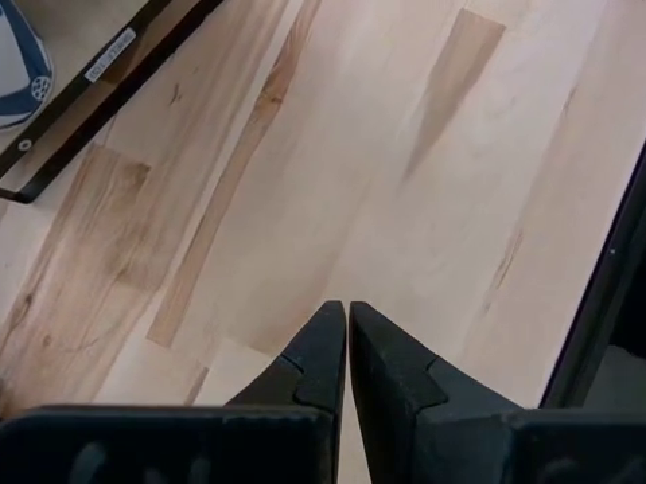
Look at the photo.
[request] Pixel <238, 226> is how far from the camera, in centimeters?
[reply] 26.9 centimeters
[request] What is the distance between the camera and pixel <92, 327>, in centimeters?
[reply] 26.6 centimeters
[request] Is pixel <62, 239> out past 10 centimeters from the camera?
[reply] yes
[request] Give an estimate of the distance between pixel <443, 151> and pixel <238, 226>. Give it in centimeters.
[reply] 13.4 centimeters
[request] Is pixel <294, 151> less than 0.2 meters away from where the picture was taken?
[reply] no
